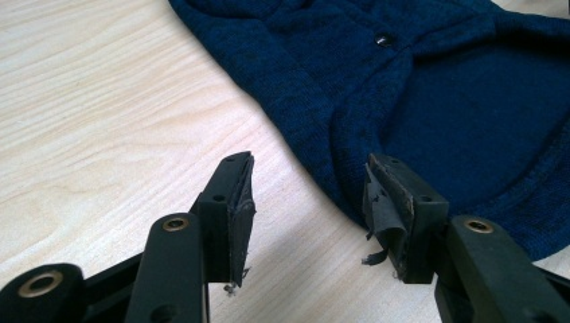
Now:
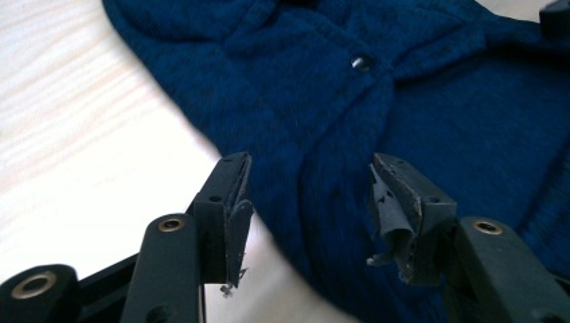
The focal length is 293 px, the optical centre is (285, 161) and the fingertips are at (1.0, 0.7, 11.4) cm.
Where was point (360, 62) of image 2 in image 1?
[384, 41]
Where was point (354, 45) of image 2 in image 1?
[378, 25]
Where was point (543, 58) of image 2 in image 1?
[548, 45]
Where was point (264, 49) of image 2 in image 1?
[300, 26]
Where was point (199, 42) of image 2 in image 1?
[245, 18]
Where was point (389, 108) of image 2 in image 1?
[408, 73]
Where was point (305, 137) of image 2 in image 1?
[336, 93]
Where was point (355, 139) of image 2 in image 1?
[379, 94]
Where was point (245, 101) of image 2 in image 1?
[284, 64]
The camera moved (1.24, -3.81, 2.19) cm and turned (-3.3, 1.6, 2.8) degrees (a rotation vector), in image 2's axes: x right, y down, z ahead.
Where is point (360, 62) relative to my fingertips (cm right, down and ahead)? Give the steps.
Match in image 1: (384, 41)
Lens distortion: small
Corrected for the turn = (384, 41) rotated by (3.3, -1.6, -2.8) degrees = (371, 17)
Disparity in y = 17 - 62 = -45 px
Pixels from centre = 17 - 161 = -144 px
Depth = (focal length * move down - pixels from centre * move ahead) / disparity = (293 * (-3.81) - (-144) * 2.19) / (-45) = (-1116.33 - (-315.36)) / (-45) = -800.97 / (-45) = 17.8 cm
Right of the camera = (x - centre x) * depth / focal length = (360 - 285) * 17.8 / 293 = 4.6 cm
Down from the camera = (y - centre y) * depth / focal length = (62 - 161) * 17.8 / 293 = -6.0 cm
Offset = (right, down, depth) - fingertips = (4.6, -6.0, 17.8) - (1.0, 0.7, 11.4) = (3.6, -6.7, 6.4) cm
Is that point where the fingertips would close? no
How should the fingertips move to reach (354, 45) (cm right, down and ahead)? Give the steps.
Match in image 1: (378, 25)
Lens distortion: small
Corrected for the turn = (378, 25) rotated by (3.3, -1.6, -2.8) degrees = (364, 1)
Disparity in y = 1 - 45 = -44 px
Pixels from centre = 1 - 161 = -160 px
Depth = (focal length * move down - pixels from centre * move ahead) / disparity = (293 * (-3.81) - (-160) * 2.19) / (-44) = (-1116.33 - (-350.4)) / (-44) = -765.93 / (-44) = 17.4 cm
Right of the camera = (x - centre x) * depth / focal length = (354 - 285) * 17.4 / 293 = 4.1 cm
Down from the camera = (y - centre y) * depth / focal length = (45 - 161) * 17.4 / 293 = -6.9 cm
Offset = (right, down, depth) - fingertips = (4.1, -6.9, 17.4) - (1.0, 0.7, 11.4) = (3.1, -7.6, 6.0) cm
Is that point where the fingertips would close? no
